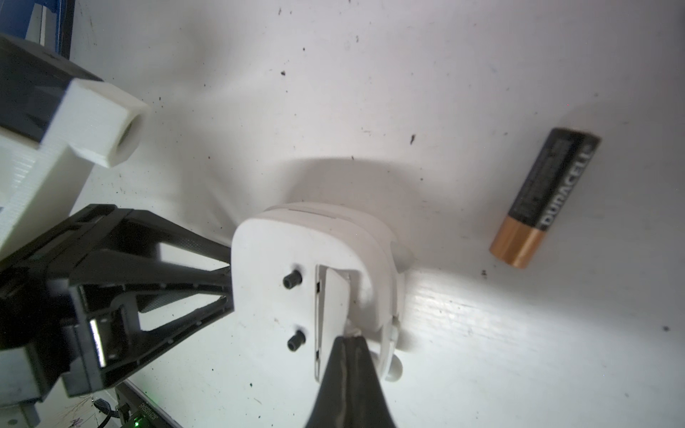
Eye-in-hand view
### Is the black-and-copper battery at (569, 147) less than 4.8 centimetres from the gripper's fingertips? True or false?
False

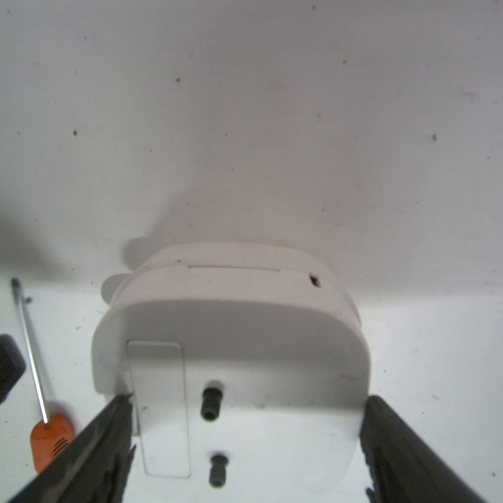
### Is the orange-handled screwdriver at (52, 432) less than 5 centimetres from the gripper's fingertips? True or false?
False

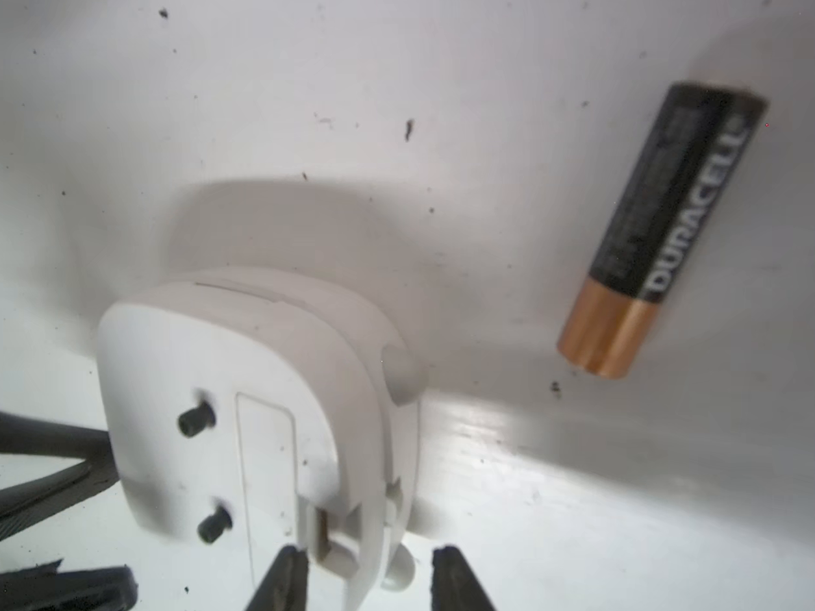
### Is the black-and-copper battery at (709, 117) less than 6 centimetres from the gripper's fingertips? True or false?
False

